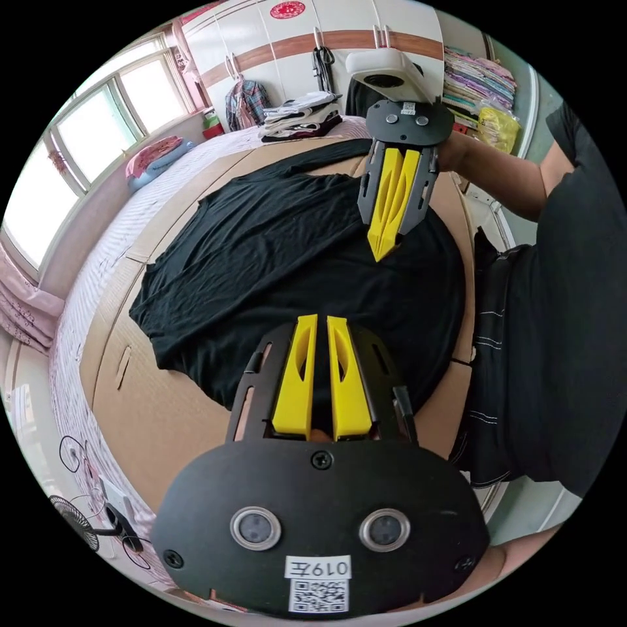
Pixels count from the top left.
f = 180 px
which nearer point (243, 243) vs point (400, 257)	point (400, 257)
point (283, 198) distance from viewpoint	0.397 m
point (228, 204) distance from lens	0.446 m
Distance (point (400, 257), point (193, 417))	0.443 m
point (181, 452) depth value	0.217 m
